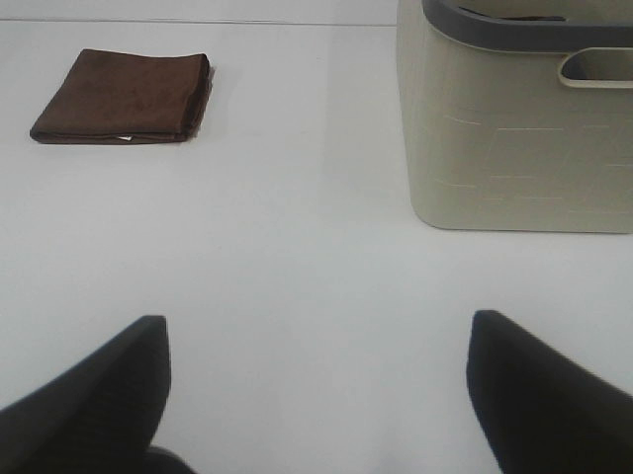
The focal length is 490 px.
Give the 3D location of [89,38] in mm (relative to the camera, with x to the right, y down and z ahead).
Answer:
(-316, -254, 695)

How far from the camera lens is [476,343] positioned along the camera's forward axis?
0.116 metres

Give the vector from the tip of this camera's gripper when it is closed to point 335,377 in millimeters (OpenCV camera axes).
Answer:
(14, 86, 248)

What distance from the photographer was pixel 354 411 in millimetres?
352

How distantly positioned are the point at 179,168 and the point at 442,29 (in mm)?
306

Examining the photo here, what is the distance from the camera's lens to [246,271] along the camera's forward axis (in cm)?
43.3

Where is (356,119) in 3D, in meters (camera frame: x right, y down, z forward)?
(0.046, -0.115, 0.566)

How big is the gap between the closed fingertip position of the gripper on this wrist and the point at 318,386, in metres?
0.261

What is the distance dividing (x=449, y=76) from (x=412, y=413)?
238 millimetres

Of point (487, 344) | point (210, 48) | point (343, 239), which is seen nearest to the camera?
point (487, 344)

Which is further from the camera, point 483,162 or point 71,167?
point 71,167

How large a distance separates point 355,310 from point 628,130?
23.9 centimetres

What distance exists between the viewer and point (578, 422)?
0.252 feet

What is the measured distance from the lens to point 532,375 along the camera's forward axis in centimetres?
9.1

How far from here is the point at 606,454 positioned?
69 millimetres

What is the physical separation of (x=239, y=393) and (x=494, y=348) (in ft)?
0.954

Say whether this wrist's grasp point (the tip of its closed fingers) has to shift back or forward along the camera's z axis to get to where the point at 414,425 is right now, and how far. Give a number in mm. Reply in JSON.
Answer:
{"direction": "forward", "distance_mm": 225}

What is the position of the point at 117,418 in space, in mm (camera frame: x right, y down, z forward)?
(-36, 36, 90)

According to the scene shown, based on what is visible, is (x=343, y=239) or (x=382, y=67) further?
(x=382, y=67)

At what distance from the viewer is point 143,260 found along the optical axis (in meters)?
0.443

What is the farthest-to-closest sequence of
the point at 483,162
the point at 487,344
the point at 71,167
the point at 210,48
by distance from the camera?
the point at 210,48, the point at 71,167, the point at 483,162, the point at 487,344

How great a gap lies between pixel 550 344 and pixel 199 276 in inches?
11.35

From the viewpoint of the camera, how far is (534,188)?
15.93 inches

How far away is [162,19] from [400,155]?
1.420 feet

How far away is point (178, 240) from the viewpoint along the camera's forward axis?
45.7cm

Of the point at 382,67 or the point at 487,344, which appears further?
the point at 382,67

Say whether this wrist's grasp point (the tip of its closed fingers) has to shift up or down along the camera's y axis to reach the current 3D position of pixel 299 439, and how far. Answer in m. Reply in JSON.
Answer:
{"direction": "down", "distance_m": 0.120}
